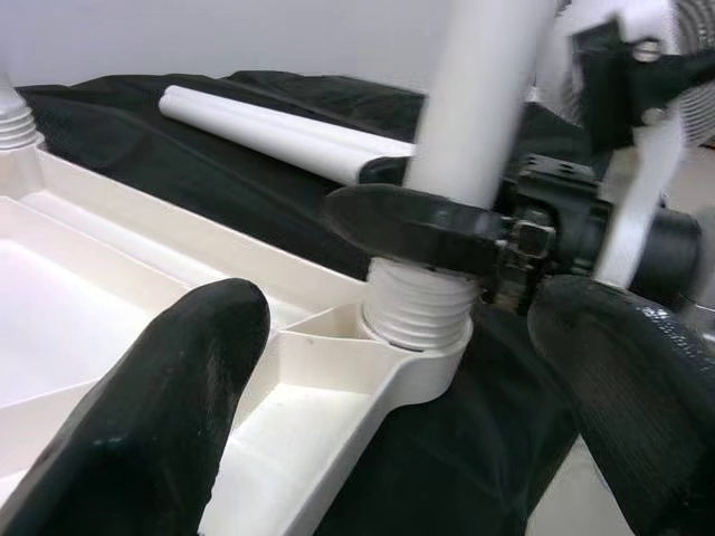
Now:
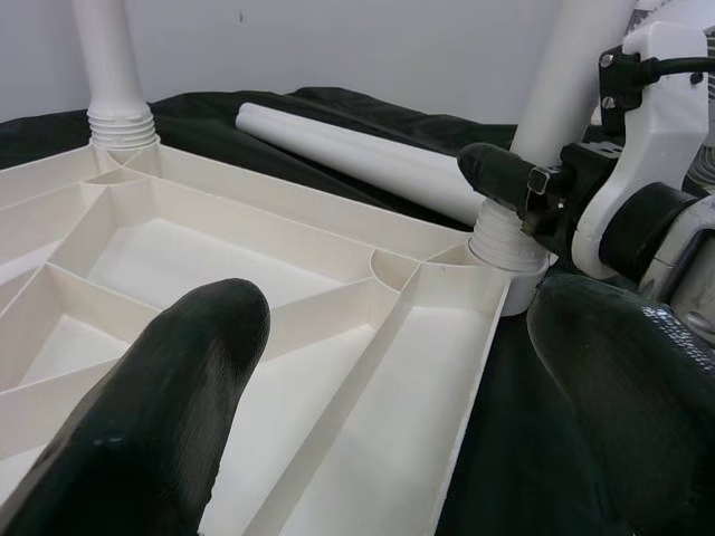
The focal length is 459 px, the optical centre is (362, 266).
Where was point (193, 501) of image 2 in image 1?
on the gripper
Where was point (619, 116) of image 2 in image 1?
moved
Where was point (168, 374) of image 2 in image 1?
on the gripper
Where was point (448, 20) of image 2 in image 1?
out of view
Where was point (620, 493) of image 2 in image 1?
on the gripper
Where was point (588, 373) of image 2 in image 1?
on the gripper
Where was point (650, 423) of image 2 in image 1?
on the gripper
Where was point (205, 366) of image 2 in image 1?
on the gripper
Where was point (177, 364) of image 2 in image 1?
on the gripper
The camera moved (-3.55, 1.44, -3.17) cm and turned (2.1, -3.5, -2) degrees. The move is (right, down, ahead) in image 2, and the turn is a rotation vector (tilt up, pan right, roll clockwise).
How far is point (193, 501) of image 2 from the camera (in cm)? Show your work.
Same point in image 1: it moves with the camera, so can't triangulate
Estimated depth: about 6.6 cm
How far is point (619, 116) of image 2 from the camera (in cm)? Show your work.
Same point in image 1: it moved, so can't triangulate
Estimated depth: about 21.3 cm
